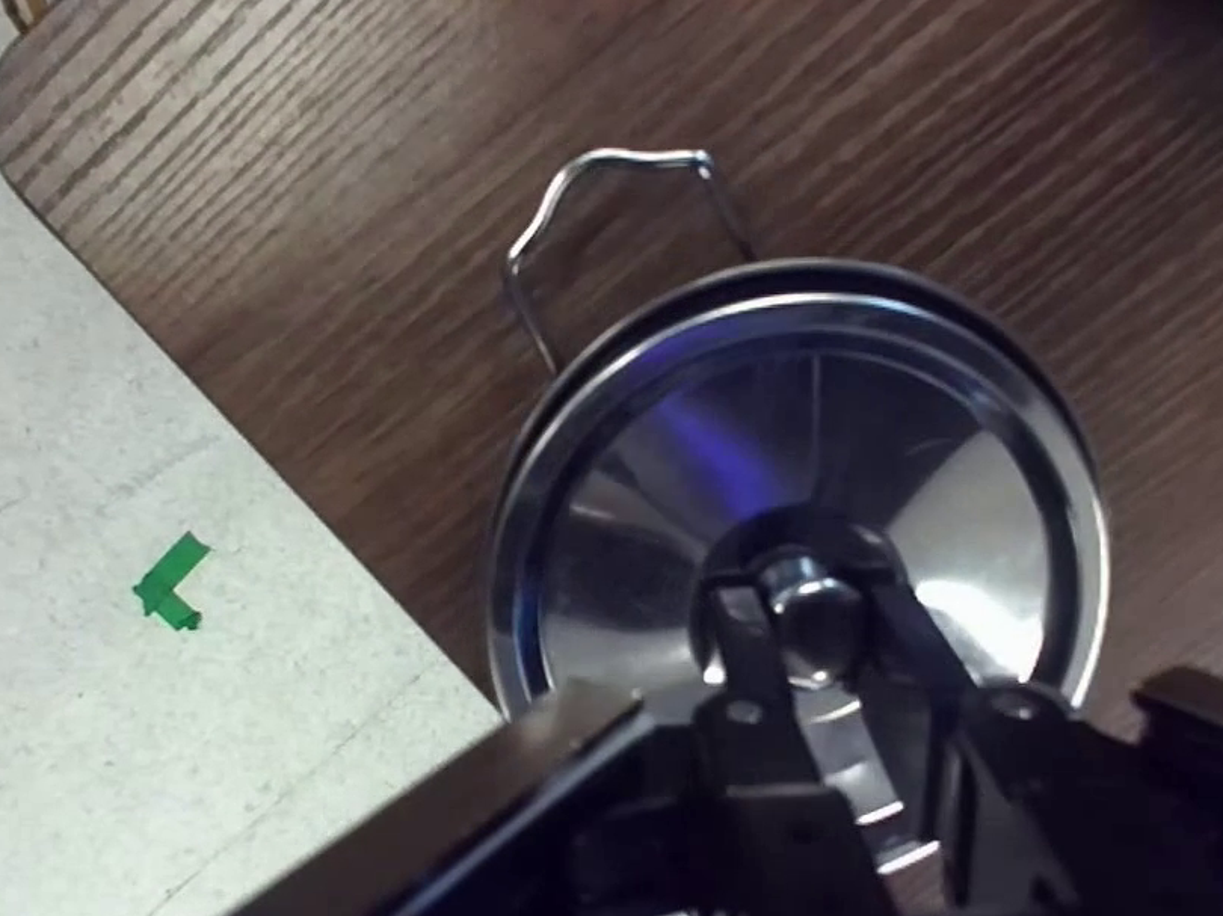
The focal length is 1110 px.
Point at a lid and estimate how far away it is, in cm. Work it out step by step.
Position in the image: (805, 387)
Edge pixels: (505, 493), (1094, 477)
Size in pixels = √((1094 − 505)² + (493 − 477)²) = 589 px
True size ≈ 9.6 cm
Distance from the camera = focal length × true size ÷ size in pixels = 1110 × 9.6 ÷ 589 = 18.1 cm
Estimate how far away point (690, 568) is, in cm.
18.5
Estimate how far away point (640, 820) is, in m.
0.12
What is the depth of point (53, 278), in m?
0.85
